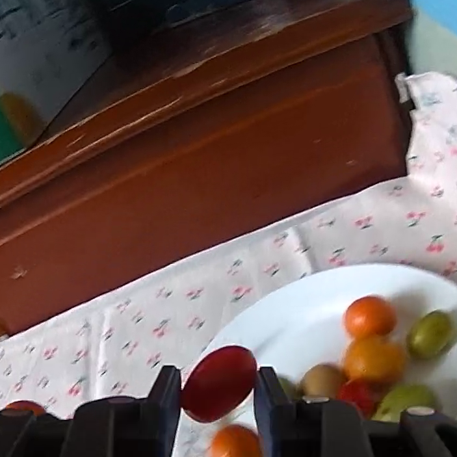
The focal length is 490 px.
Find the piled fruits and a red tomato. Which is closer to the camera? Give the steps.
Piled fruits: pixel (377, 359), depth ≈ 24.9 cm
Red tomato: pixel (219, 391), depth ≈ 13.6 cm
Compare the depths: 13.6 < 24.9
Closer: red tomato
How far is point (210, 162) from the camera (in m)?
0.385
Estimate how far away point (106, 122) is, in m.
0.340
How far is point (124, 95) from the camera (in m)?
0.339
